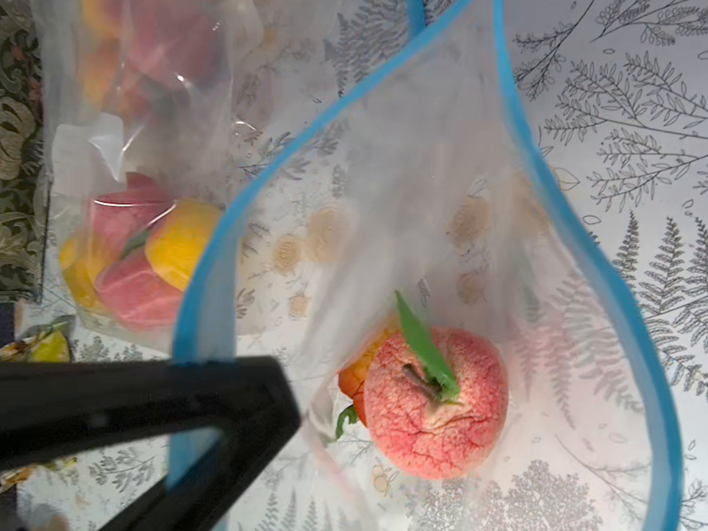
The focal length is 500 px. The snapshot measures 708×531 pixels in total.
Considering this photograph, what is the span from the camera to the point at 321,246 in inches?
14.36

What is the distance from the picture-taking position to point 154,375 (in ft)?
0.297

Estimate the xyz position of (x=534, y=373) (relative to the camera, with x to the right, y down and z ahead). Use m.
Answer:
(0.104, 0.058, 0.267)

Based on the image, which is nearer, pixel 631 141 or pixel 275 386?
pixel 275 386

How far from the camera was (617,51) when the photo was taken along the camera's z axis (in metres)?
0.258

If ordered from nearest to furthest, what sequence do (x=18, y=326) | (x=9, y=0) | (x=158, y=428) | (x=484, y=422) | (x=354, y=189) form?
(x=158, y=428) < (x=484, y=422) < (x=354, y=189) < (x=9, y=0) < (x=18, y=326)

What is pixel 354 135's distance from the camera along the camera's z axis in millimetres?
356

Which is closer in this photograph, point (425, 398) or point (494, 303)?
point (425, 398)

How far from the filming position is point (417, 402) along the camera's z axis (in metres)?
0.236

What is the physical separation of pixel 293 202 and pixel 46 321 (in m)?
0.365

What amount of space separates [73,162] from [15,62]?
210 millimetres

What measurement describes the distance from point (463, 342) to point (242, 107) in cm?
27.5

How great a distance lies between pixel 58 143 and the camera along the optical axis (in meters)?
0.449

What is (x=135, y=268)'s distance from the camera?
0.388 metres

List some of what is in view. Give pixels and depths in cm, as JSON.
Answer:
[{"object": "peach", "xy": [436, 412], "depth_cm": 23.2}, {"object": "zipper strip", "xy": [649, 350], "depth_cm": 22.8}]

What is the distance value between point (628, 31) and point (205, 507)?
285 millimetres

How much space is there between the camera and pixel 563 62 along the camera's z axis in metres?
0.274

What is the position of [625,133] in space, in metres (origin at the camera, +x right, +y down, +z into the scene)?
(0.144, -0.065, 0.251)
